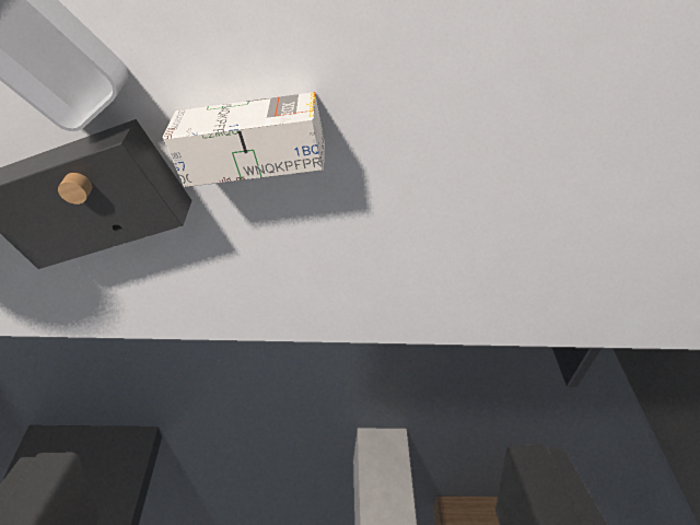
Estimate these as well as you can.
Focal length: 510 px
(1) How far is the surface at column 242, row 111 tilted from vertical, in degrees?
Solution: 0 deg
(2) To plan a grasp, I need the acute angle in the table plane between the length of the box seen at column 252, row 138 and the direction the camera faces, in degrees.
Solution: 83 deg
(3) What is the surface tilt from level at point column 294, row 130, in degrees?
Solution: 0 deg
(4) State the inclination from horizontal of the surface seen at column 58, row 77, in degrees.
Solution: 0 deg
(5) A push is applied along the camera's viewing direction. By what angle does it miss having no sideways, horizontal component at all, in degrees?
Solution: 43 deg
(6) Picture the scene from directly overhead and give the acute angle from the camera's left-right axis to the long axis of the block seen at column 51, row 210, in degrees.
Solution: 19 deg
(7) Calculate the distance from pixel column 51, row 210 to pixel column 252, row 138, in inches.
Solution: 5 inches
